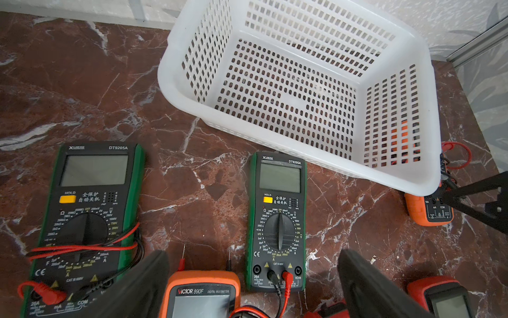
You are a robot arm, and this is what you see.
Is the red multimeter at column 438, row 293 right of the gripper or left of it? right
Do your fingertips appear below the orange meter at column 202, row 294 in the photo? No.
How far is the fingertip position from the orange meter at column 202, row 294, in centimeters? Around 13.5 cm, I'd say.
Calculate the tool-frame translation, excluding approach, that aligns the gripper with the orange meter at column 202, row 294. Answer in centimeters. The in-plane displacement from the gripper axis to the orange meter at column 202, row 294 amounts to 5.4 cm left and 11.6 cm down.
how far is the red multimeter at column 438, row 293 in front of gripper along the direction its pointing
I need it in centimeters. Approx. 8.7 cm.
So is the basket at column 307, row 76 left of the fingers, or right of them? Should be right.
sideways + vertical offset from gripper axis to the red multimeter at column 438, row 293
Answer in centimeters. The alignment correction needed for the red multimeter at column 438, row 293 in gripper coordinates is 27.4 cm right and 19.7 cm down.
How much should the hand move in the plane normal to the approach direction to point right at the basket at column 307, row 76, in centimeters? To center the basket at column 307, row 76 on the tool axis, the gripper moves 10.9 cm right and 6.3 cm up.
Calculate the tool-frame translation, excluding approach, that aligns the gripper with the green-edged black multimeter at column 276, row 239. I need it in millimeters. The gripper should go 31 mm right and 107 mm down.
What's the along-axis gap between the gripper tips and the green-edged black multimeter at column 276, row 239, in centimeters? The green-edged black multimeter at column 276, row 239: 10.2 cm.
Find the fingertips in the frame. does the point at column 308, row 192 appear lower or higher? In the frame, the point at column 308, row 192 appears higher than the fingertips.
